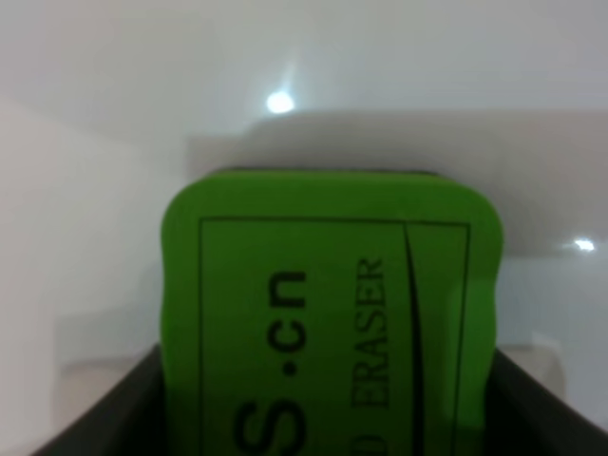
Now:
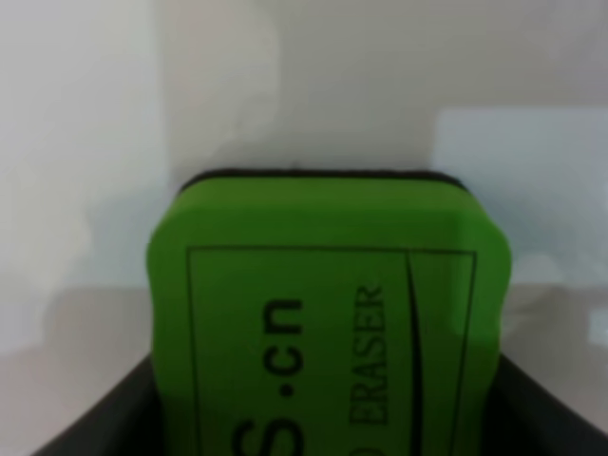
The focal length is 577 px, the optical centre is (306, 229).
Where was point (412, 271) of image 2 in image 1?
moved
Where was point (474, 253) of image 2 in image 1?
moved
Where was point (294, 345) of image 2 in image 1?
moved
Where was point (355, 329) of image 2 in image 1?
moved
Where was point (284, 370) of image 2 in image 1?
moved
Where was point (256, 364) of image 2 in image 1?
moved
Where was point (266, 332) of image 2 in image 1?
moved
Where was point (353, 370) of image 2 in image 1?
moved
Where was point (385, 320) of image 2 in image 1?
moved
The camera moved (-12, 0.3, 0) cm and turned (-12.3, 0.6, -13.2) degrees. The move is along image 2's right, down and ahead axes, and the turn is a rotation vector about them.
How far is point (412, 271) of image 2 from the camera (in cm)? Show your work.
In image 1: it moved, so can't triangulate
Depth by eye ~ 9.1 cm
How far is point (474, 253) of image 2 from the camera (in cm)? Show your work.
In image 1: it moved, so can't triangulate
Depth by eye ~ 9.0 cm
